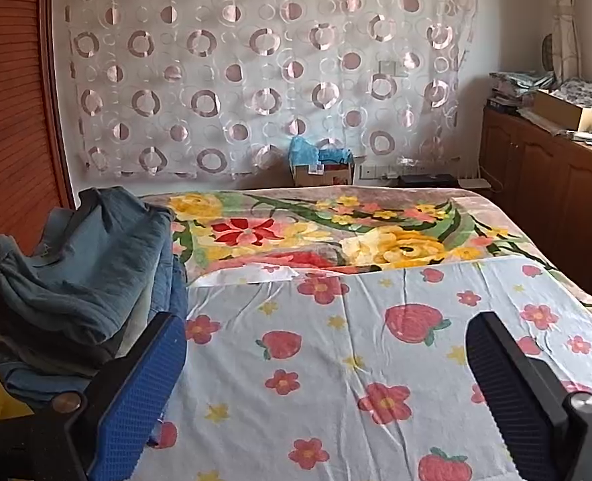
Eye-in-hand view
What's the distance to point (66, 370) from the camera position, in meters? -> Looks like 0.311 meters.
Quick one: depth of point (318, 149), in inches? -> 87.1 inches or so.
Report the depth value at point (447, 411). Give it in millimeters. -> Looks like 370 millimeters.
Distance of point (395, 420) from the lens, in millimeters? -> Estimated at 368 millimeters.
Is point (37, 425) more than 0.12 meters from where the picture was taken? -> No
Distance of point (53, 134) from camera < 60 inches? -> Yes
